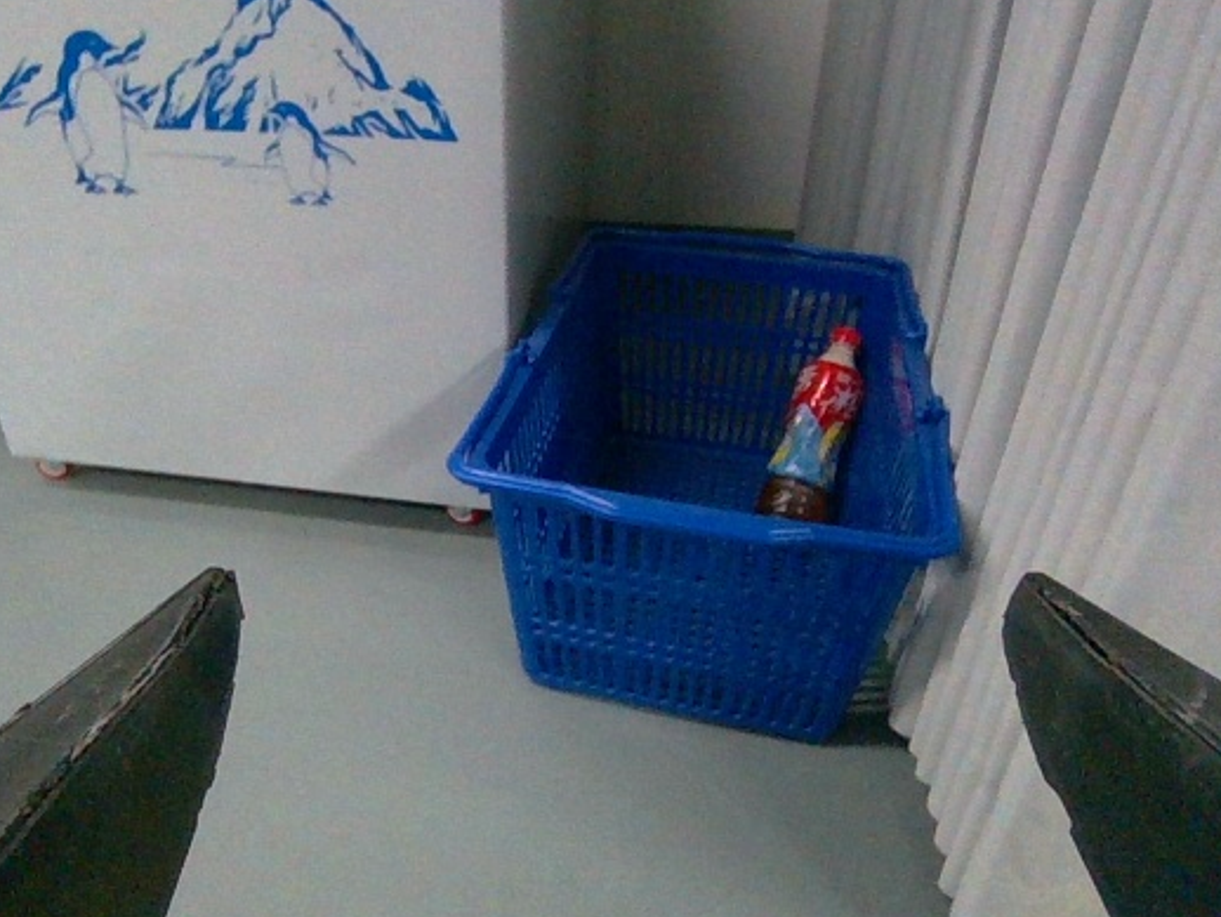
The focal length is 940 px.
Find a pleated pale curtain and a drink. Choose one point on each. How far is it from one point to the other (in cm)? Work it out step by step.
Pleated pale curtain: at (1101, 291), depth ~ 43.6 cm
Drink: at (814, 427), depth ~ 82.3 cm
Difference in the image plane ~ 8.0 cm
Depth difference = 82.3 - 43.6 = 38.7 cm
Distance = sqrt(difference in the image plane**2 + depth difference**2) = sqrt(8.0**2 + 38.7**2) = 39.5 cm
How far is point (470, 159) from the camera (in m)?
0.706
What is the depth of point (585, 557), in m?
0.682
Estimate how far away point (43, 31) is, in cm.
70.1
